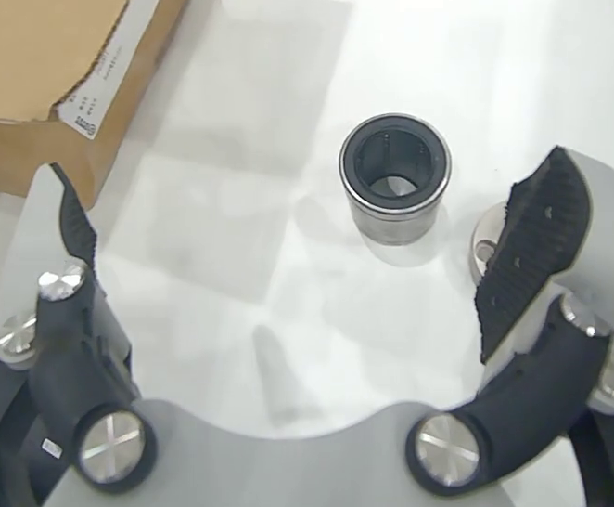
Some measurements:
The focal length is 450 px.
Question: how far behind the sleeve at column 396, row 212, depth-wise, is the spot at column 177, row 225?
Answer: The spot at column 177, row 225 is 94 mm farther back.

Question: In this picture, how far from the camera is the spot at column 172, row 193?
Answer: About 300 mm.

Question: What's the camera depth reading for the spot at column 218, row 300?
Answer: I'd estimate 280 mm.

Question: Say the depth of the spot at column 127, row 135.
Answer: Its depth is about 314 mm.

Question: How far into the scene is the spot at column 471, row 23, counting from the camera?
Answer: Estimated at 285 mm.

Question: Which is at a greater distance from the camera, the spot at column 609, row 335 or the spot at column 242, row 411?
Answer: Looks like the spot at column 242, row 411.

